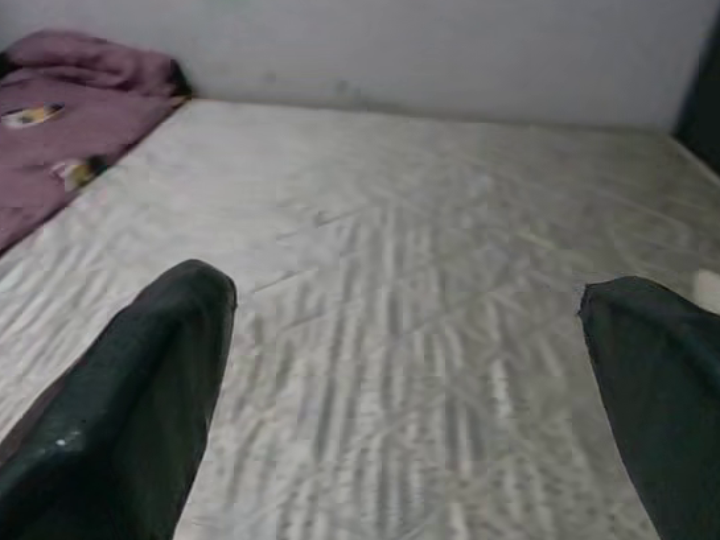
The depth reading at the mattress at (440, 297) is 30.1 inches.
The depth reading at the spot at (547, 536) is 19.2 inches.
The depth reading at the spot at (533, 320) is 29.1 inches.
